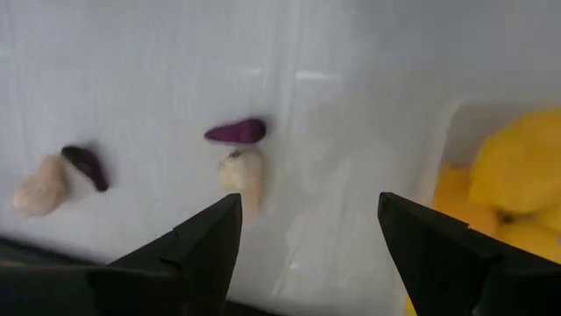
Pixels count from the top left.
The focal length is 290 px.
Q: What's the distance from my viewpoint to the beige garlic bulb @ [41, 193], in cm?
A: 29.8
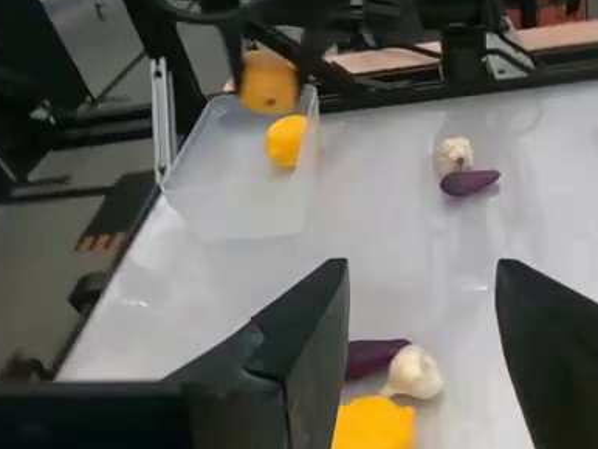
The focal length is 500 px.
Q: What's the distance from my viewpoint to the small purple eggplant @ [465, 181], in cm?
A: 47.3
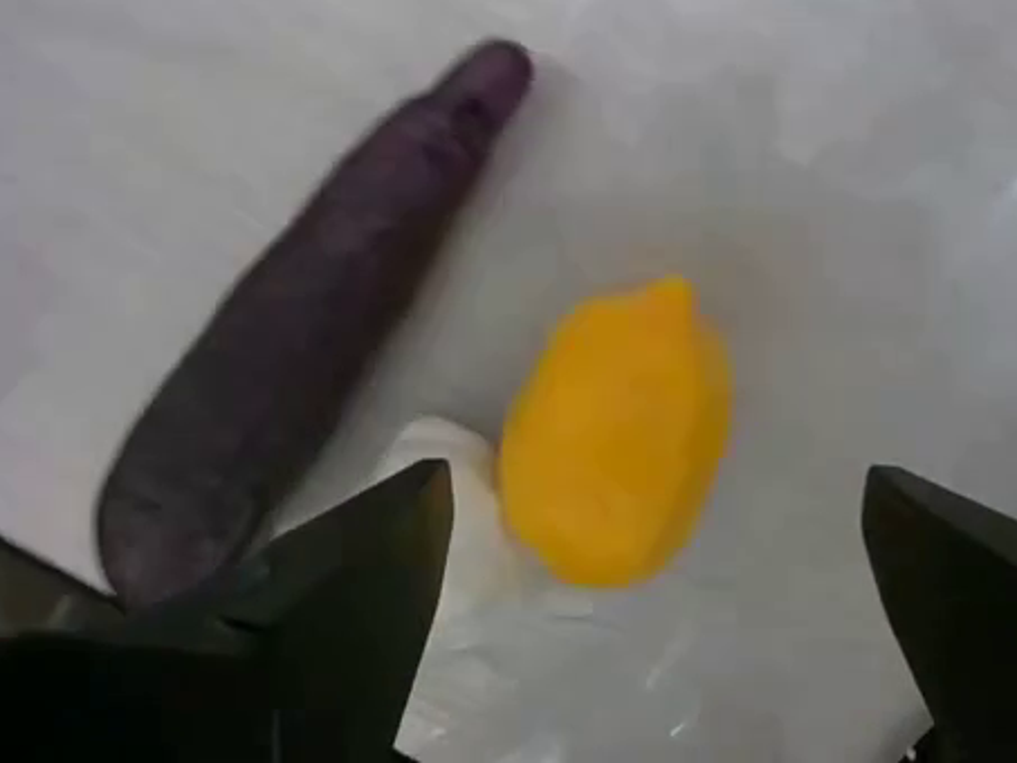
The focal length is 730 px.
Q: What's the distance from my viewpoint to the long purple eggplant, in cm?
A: 16.6
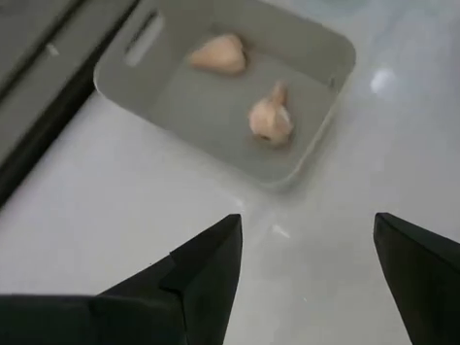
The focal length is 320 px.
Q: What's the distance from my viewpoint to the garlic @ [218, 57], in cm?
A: 31.0
